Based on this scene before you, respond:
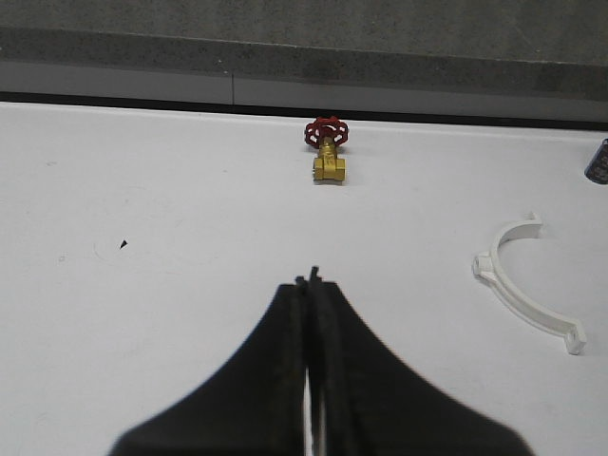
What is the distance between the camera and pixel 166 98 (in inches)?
23.37

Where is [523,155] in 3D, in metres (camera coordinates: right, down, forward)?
(0.273, -0.064, 0.585)

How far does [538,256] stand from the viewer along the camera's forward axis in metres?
0.46

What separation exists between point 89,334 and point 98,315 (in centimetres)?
1.7

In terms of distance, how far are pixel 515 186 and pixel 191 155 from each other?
0.37 meters

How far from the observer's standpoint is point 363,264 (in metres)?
0.44

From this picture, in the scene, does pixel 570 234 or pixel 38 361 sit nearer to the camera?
pixel 38 361

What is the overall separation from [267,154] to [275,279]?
0.18m

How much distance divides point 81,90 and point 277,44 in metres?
0.25

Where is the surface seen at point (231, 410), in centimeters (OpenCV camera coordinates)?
(-1.0, 2.8, 6.5)

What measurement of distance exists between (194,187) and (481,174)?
0.33 metres

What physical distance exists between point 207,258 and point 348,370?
36.2cm

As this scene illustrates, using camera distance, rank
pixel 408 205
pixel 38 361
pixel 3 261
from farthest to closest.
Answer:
pixel 408 205 → pixel 3 261 → pixel 38 361

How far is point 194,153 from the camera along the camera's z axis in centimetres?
53.8

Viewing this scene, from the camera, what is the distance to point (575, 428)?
0.34 meters

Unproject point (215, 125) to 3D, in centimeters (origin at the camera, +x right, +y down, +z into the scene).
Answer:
(-11.2, -10.1, 58.2)

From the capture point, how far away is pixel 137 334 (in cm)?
36.6

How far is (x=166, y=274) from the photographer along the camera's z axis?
410mm

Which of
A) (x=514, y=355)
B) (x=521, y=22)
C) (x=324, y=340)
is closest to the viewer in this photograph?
(x=324, y=340)

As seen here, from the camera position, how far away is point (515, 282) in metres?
0.43

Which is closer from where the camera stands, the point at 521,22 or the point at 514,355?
the point at 514,355

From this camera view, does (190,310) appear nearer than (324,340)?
No

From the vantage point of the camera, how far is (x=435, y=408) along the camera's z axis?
0.07 meters
